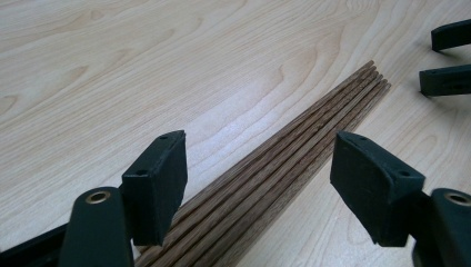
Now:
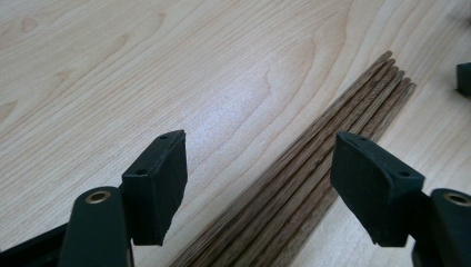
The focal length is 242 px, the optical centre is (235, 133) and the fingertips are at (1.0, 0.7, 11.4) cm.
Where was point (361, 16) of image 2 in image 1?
[351, 36]
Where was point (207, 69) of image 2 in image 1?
[235, 59]
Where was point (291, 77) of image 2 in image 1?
[299, 71]
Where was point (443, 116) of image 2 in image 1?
[411, 108]
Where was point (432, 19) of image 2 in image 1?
[403, 44]
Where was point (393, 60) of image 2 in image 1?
[375, 67]
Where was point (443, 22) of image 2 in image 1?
[411, 47]
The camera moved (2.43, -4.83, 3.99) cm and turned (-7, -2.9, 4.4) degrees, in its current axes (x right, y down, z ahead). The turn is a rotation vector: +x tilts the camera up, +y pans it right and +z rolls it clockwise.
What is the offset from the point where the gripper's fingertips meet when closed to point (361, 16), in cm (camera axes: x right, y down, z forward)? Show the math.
Same point in image 1: (351, 36)
Lens distortion: small
With the camera's turn undone = (351, 36) rotated by (7, 2.9, -4.4) degrees = (365, -14)
Disparity in y = -14 - 16 = -30 px
Pixels from centre = -14 - 133 = -147 px
Depth = (focal length × move down - pixels from centre × move ahead) / disparity = (242 × (-4.83) - (-147) × 3.99) / (-30) = (-1168.86 - (-586.53)) / (-30) = -582.33 / (-30) = 19.4 cm
Right of the camera ≈ 10.2 cm
Down from the camera ≈ -9.5 cm
From the fingertips = (right, down, depth) - fingertips = (10.2, -9.5, 19.4) - (1.0, 0.7, 11.4) = (9.2, -10.2, 8.0) cm
Between the fingers? no
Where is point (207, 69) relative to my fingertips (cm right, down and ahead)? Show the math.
Same point in image 1: (235, 59)
Lens distortion: small
With the camera's turn undone = (235, 59) rotated by (7, 2.9, -4.4) degrees = (240, 25)
Disparity in y = 25 - 69 = -44 px
Pixels from centre = 25 - 133 = -108 px
Depth = (focal length × move down - pixels from centre × move ahead) / disparity = (242 × (-4.83) - (-108) × 3.99) / (-44) = (-1168.86 - (-430.92)) / (-44) = -737.94 / (-44) = 16.8 cm
Right of the camera = (x - centre x) × depth / focal length = (207 - 235) × 16.8 / 242 = -1.9 cm
Down from the camera = (y - centre y) × depth / focal length = (69 - 133) × 16.8 / 242 = -4.4 cm
From the fingertips = (right, down, depth) - fingertips = (-1.9, -4.4, 16.8) - (1.0, 0.7, 11.4) = (-2.9, -5.1, 5.4) cm
Between the fingers? no
